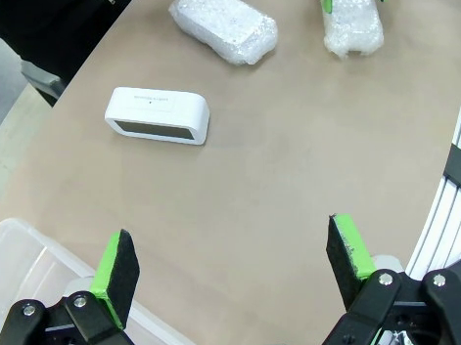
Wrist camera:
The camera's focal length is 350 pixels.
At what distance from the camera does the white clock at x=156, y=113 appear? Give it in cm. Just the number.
45
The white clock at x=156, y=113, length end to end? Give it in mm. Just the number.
139
